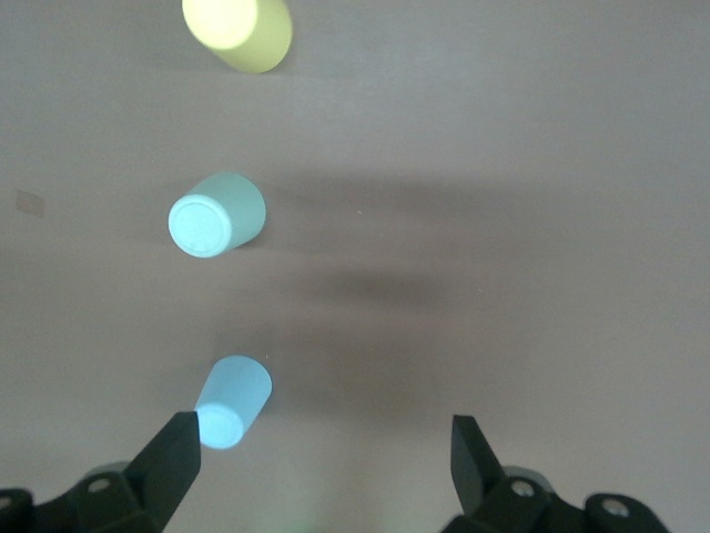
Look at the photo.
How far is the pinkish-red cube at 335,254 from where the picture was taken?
not in this picture
What distance is the blue cup at 233,401 from the camera at?
about 0.441 metres
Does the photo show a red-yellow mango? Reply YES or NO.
NO
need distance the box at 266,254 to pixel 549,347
not in frame
